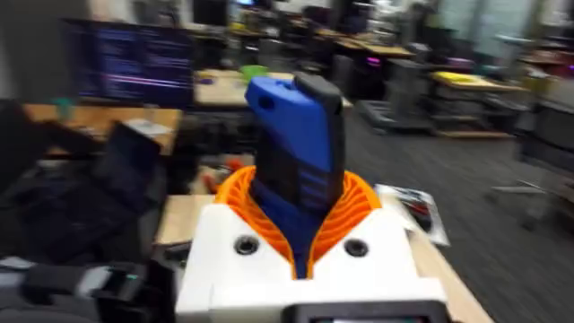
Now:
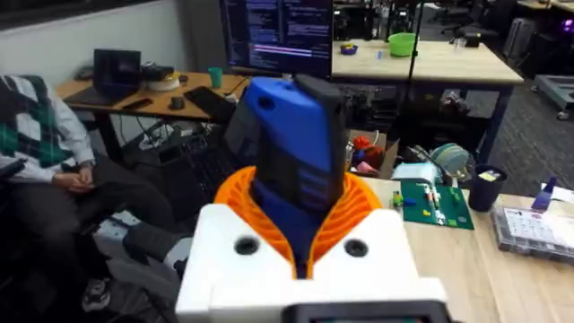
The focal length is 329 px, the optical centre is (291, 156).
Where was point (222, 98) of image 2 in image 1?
[75, 131]
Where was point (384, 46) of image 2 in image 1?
[238, 76]
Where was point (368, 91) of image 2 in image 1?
[228, 117]
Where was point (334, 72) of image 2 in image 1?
[197, 101]
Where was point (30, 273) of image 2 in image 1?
out of view
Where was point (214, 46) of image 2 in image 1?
[50, 74]
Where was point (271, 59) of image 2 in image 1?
[130, 90]
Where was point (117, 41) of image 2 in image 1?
out of view
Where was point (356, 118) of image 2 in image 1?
[221, 144]
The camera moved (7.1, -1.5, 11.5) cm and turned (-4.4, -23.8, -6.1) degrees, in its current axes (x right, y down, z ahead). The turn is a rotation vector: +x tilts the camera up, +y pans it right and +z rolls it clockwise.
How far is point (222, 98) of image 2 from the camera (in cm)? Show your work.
In image 1: (75, 131)
Lens distortion: small
With the camera's turn undone = (75, 131) rotated by (4.4, 23.8, 6.1) degrees = (239, 98)
Shift in x = 239 − 222 = 17 px
Pixels from centre = 239 − 291 = -52 px
Depth = (focal length × move right − pixels from centre × move ahead) / shift = (329 × 7.1 − (-52) × 11.5) / 17 = (2335.9 − (-598)) / 17 = 2933.9 / 17 = 172.6 cm
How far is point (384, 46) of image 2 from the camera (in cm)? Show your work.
In image 1: (238, 76)
Lens distortion: small
With the camera's turn undone = (238, 76) rotated by (4.4, 23.8, 6.1) degrees = (388, 48)
Shift in x = 388 − 384 = 4 px, too small to triangulate
Estimated depth ≈ 262.1 cm
